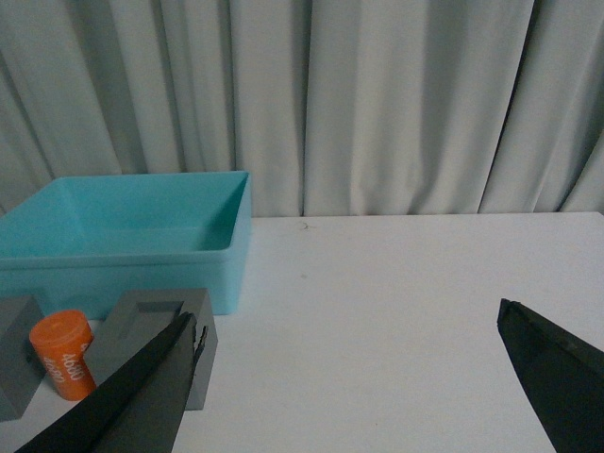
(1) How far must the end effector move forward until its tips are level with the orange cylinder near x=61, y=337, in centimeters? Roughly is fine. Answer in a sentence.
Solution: The along-axis distance from the fingertips to the orange cylinder near x=61, y=337 works out to 18 cm.
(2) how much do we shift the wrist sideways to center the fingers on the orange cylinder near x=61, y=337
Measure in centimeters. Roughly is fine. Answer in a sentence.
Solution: Lining my fingers up with the orange cylinder near x=61, y=337 takes a sideways move of 24 cm left.
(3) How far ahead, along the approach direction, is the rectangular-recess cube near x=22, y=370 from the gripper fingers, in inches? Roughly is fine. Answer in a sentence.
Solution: Measured along the approach axis, the fingertips are short of the rectangular-recess cube near x=22, y=370 by 7 in.
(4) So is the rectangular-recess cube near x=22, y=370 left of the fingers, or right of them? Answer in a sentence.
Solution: The rectangular-recess cube near x=22, y=370 lies to the gripper's left.
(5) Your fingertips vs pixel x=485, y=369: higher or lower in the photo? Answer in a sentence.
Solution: The fingertips are higher in the photo.
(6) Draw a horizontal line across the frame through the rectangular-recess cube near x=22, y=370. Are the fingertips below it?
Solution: No.
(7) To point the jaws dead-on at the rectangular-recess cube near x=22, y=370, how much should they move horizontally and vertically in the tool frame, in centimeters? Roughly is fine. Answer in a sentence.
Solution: The in-plane displacement from the gripper axis to the rectangular-recess cube near x=22, y=370 amounts to 29 cm left and 24 cm down.
